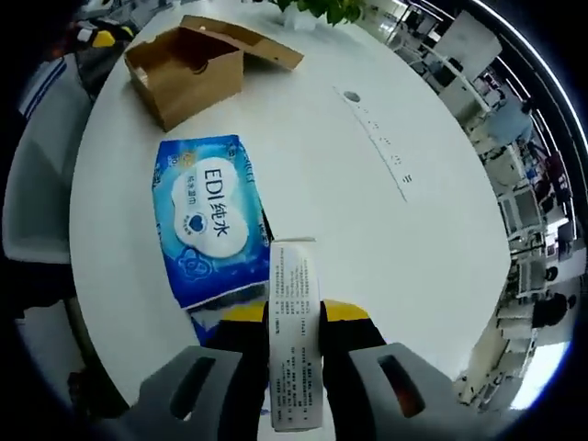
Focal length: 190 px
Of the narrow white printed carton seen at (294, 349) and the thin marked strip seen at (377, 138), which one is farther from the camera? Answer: thin marked strip
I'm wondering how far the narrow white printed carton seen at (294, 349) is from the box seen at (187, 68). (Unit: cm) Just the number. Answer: 31.0
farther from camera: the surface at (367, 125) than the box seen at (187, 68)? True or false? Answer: true
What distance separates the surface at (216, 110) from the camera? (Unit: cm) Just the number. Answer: 26.4
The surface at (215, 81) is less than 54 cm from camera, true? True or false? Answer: true
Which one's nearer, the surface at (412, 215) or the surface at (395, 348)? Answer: surface at (395, 348)
